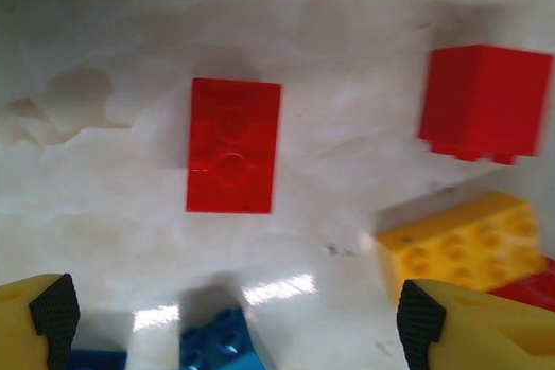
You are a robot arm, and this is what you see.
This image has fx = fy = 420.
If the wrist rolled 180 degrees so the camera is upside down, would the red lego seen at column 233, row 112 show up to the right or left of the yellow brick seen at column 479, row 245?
right
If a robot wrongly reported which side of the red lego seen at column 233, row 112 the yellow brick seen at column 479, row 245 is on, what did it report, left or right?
left
